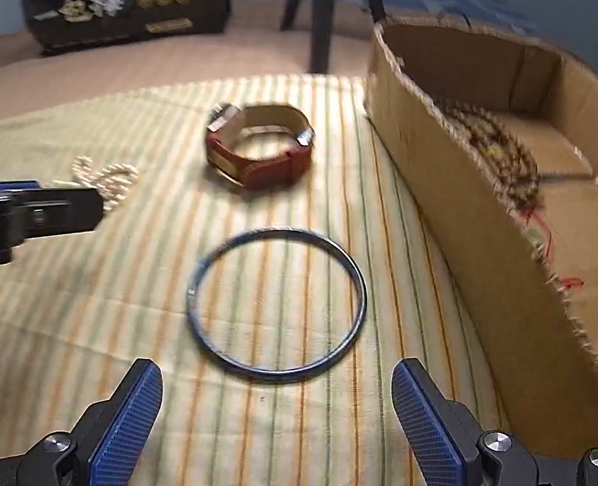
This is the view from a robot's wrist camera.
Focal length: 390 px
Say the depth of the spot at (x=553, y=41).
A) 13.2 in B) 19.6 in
B
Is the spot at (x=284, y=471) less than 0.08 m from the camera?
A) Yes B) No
B
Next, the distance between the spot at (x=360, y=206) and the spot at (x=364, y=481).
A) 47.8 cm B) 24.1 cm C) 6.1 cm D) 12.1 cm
D
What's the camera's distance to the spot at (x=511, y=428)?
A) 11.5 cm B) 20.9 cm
A
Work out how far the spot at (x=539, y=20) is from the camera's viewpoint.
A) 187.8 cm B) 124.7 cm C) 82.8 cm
B
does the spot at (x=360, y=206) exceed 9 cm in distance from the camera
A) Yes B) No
A
